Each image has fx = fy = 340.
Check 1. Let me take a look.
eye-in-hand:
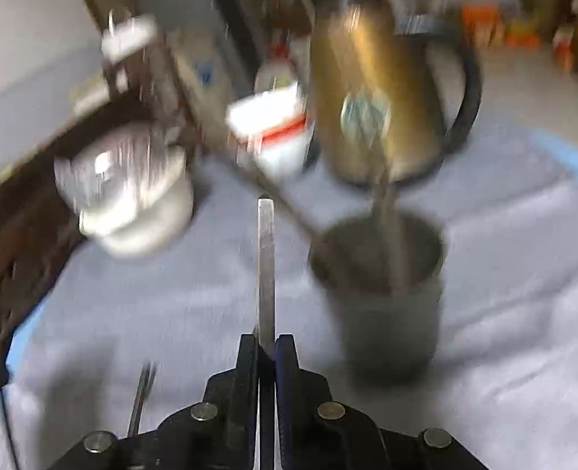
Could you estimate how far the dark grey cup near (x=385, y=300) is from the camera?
About 6.4 inches.
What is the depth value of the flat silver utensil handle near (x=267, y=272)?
About 5.4 inches.
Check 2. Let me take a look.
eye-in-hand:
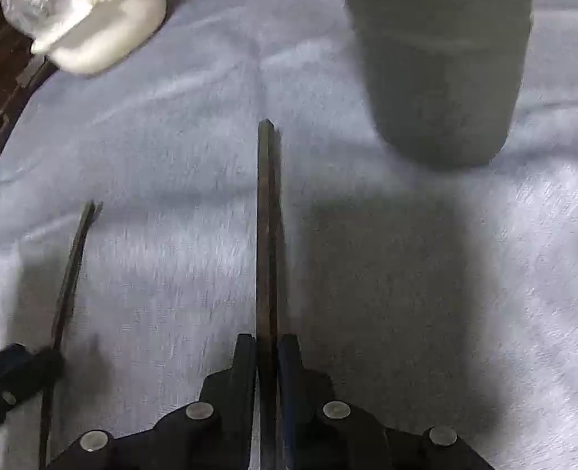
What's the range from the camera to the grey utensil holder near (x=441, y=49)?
About 3.6 inches.
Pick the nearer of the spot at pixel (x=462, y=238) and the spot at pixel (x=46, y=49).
The spot at pixel (x=462, y=238).
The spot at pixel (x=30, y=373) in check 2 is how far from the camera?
About 4.5 inches.
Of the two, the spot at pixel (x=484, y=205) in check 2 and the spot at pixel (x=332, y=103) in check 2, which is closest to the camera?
The spot at pixel (x=484, y=205) in check 2.
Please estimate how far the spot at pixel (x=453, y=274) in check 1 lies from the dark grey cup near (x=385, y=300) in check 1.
About 5.7 inches.
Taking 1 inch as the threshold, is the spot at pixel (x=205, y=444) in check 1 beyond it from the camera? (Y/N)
Y.
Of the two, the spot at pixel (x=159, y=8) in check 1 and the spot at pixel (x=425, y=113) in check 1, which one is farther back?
The spot at pixel (x=159, y=8) in check 1.
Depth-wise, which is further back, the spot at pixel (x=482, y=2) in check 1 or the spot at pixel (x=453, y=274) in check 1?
The spot at pixel (x=482, y=2) in check 1.
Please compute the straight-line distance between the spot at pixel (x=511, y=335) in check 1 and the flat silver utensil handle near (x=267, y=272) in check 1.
About 7.6 inches.
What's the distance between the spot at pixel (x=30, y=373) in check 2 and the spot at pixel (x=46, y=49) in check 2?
About 13.4 inches.
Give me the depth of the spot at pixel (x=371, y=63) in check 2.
About 4.7 inches.
